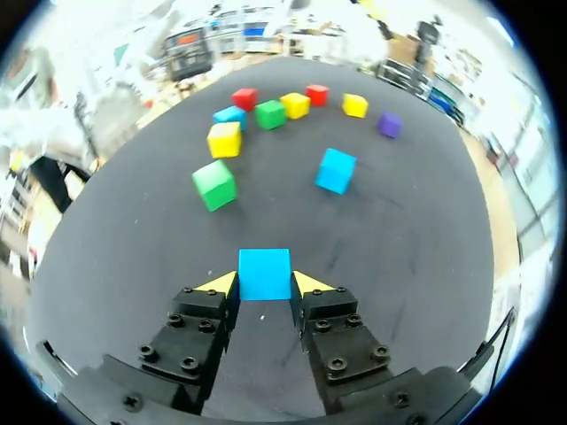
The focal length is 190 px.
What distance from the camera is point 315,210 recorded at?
0.177 metres

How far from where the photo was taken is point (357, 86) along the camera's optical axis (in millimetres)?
372

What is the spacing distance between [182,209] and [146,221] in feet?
0.151

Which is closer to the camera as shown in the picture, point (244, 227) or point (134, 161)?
point (244, 227)

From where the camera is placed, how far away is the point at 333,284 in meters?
0.138

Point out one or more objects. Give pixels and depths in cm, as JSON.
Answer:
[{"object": "blue cube", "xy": [264, 274], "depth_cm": 10.7}]

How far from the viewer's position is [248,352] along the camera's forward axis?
4.28 inches

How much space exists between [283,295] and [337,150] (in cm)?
19.3

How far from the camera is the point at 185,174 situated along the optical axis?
0.674 feet

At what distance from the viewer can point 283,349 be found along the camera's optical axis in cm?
11.1

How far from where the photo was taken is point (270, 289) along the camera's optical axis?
10.2cm

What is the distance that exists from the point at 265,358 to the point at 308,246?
3.98 inches

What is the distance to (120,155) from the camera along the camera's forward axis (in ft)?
0.787

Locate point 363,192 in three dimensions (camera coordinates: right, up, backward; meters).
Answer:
(0.101, 0.015, -0.188)

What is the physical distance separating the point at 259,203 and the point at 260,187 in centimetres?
2.0

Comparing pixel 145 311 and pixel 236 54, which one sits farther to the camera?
pixel 236 54

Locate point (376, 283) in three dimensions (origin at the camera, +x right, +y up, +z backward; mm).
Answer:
(92, -68, -135)

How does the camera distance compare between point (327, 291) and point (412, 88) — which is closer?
point (327, 291)
